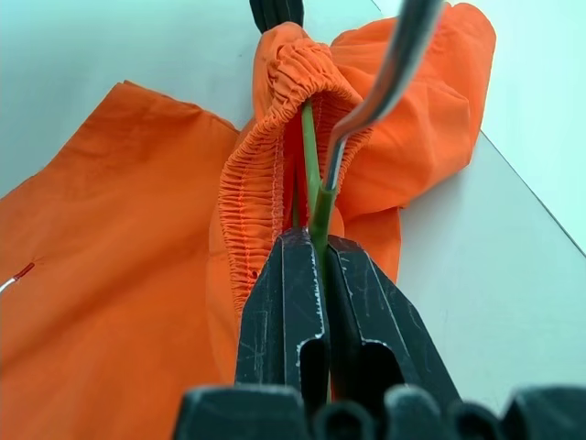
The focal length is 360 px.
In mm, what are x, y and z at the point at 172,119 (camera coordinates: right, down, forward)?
(-87, -75, 269)

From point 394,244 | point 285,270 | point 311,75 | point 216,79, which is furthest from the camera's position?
point 216,79

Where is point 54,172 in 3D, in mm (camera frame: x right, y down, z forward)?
(-169, -34, 258)

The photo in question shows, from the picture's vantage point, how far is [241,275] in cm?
12.5

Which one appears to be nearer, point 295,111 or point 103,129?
point 295,111

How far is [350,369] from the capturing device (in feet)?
0.20

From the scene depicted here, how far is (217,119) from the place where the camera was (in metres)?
0.27

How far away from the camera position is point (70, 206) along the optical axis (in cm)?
25.0

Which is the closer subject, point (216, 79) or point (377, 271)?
point (377, 271)

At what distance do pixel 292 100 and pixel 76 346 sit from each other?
0.647ft

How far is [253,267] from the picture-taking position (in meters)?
0.12

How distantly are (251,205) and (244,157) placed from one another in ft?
0.06

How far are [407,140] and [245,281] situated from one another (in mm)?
109

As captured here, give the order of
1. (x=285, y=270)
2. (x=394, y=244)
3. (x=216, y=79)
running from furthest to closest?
1. (x=216, y=79)
2. (x=394, y=244)
3. (x=285, y=270)

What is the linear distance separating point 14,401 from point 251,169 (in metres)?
0.20

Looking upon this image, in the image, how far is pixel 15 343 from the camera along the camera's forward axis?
20.7 centimetres

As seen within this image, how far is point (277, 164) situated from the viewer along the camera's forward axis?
0.410 feet

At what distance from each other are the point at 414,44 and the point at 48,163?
0.28 m

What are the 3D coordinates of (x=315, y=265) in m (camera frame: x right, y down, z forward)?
(0.005, 0.009, 0.071)

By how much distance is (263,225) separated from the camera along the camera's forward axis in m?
0.13

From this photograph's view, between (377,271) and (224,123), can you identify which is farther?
(224,123)

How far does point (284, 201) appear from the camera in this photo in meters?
0.13

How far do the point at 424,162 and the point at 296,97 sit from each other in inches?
3.73
